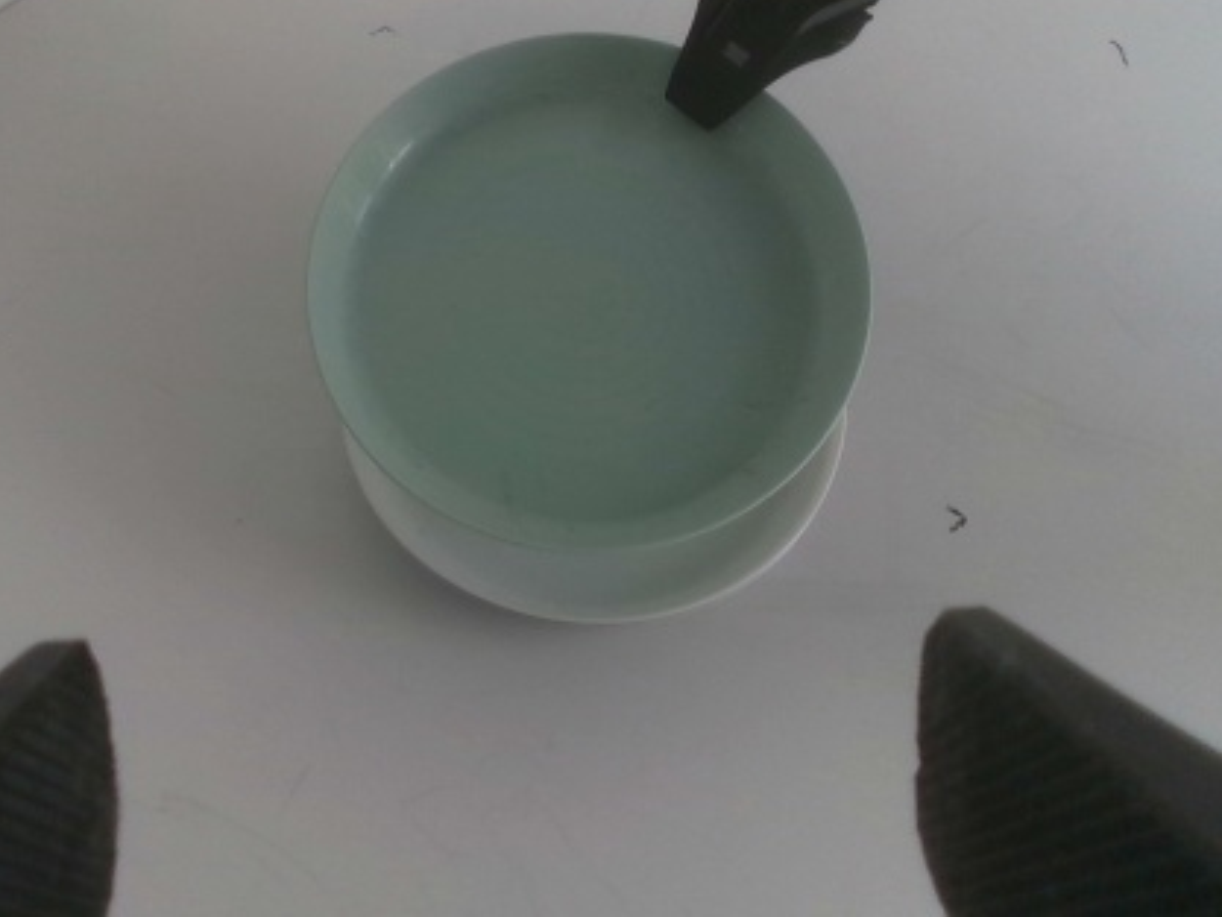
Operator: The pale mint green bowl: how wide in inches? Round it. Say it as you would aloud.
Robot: Seven inches.
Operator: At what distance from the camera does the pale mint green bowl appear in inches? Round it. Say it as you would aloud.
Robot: Seventeen inches.
